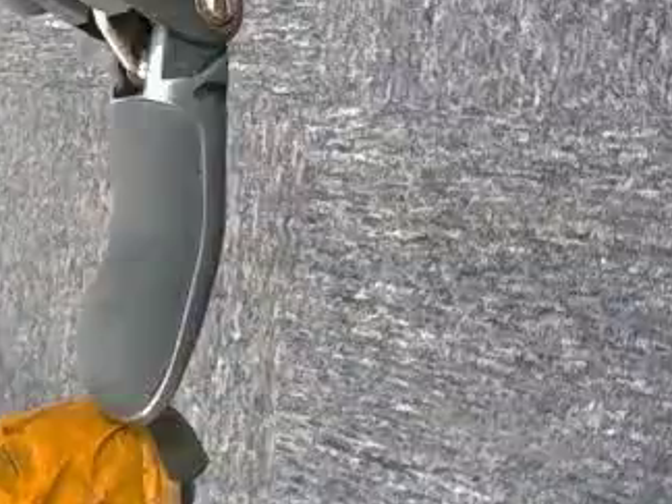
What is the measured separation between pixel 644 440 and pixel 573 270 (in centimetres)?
11.6

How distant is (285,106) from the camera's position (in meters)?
0.78

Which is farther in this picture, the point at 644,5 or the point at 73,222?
the point at 73,222

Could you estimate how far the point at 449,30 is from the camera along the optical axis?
686 millimetres

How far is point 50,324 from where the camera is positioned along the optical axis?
96.3 centimetres

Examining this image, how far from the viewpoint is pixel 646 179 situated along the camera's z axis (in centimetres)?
61.1

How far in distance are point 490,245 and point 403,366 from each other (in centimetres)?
11.8

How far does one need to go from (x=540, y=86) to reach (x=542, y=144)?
0.133 feet

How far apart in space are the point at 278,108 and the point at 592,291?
0.30 meters

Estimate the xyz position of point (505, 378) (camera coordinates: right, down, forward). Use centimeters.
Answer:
(11.6, 8.9, 66.9)

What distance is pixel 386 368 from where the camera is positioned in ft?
2.37

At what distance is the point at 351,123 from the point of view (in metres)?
0.74

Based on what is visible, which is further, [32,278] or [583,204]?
[32,278]

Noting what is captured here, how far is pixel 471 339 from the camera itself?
2.236ft

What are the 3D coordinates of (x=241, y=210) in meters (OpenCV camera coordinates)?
(-0.087, -0.038, 0.803)

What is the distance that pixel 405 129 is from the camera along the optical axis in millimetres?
709

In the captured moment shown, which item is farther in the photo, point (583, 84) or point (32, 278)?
point (32, 278)

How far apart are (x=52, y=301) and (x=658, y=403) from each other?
62.1 cm

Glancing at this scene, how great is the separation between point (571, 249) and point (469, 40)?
17.0 centimetres

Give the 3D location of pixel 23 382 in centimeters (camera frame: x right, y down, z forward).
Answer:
(-35.8, 15.1, 98.9)

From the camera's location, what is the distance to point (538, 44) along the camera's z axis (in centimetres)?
64.8
